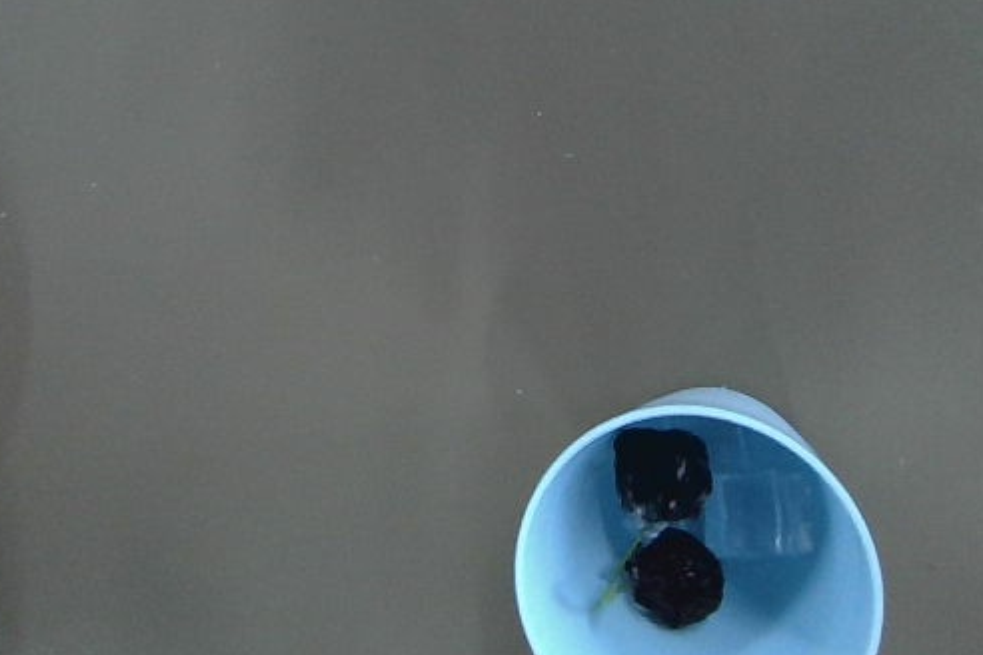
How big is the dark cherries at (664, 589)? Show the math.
Real span ~ 2.3 cm
Endpoints: (642, 612), (705, 548)
Span in pixels = sqrt((705 - 642)**2 + (612 - 548)**2) = 90 px
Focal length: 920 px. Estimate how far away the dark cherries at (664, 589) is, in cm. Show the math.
Depth = focal length * real span / span in pixels = 920 * 2.3 / 90 = 23.5 cm
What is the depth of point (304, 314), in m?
0.31
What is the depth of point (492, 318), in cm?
29.4
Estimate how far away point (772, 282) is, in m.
0.27
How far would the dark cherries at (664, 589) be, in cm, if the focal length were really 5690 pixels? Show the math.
Depth = focal length * real span / span in pixels = 5690 * 2.3 / 90 = 145.4 cm
